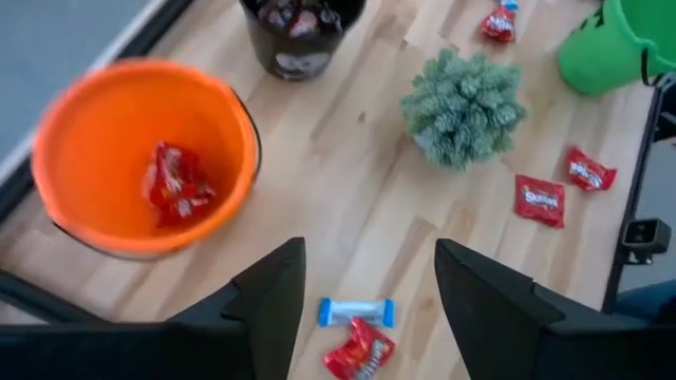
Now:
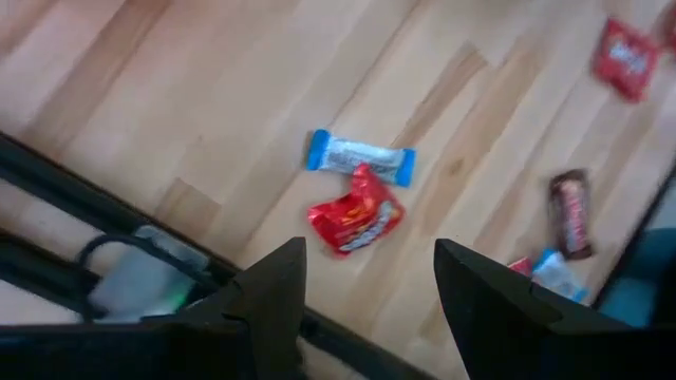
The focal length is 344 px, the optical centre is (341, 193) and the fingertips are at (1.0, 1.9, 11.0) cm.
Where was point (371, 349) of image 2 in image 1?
out of view
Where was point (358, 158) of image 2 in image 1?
[352, 313]
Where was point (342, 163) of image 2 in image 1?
[342, 318]
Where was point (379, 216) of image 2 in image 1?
[374, 353]
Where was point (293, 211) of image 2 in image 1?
[313, 359]
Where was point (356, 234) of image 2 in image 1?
[359, 369]
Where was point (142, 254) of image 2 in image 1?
out of view
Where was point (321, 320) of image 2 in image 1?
out of view
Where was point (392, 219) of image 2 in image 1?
[384, 352]
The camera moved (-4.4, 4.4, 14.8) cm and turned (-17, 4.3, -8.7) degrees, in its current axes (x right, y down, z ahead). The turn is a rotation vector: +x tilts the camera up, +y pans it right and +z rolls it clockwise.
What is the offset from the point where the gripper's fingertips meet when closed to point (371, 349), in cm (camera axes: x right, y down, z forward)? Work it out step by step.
In image 1: out of view, so can't triangulate
Depth by eye ≈ 30.3 cm
Right of the camera ≈ 2.7 cm
Down from the camera ≈ 13.9 cm
Offset = (right, down, depth) - fingertips = (2.7, 13.9, 30.3) - (1.0, 1.9, 11.0) = (1.7, 12.0, 19.3) cm
Would the fingertips close on that exact spot? no
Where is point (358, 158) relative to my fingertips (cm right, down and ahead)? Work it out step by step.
In image 1: (352, 313)
Lens distortion: small
Corrected for the turn = (352, 313) rotated by (17, -4.3, 8.7) degrees = (316, 205)
Disparity in y = 205 - 158 = 47 px
Pixels from centre = 205 - 193 = 12 px
Depth = (focal length · move down - pixels from centre · move ahead) / disparity = (344 · 4.4 - 12 · 14.8) / 47 = (1513.6 - 177.6) / 47 = 1336 / 47 = 28.4 cm
Right of the camera = (x - centre x) · depth / focal length = (358 - 341) · 28.4 / 344 = 1.4 cm
Down from the camera = (y - centre y) · depth / focal length = (158 - 193) · 28.4 / 344 = -2.9 cm
Offset = (right, down, depth) - fingertips = (1.4, -2.9, 28.4) - (1.0, 1.9, 11.0) = (0.4, -4.8, 17.4) cm
Would the fingertips close on that exact spot? no
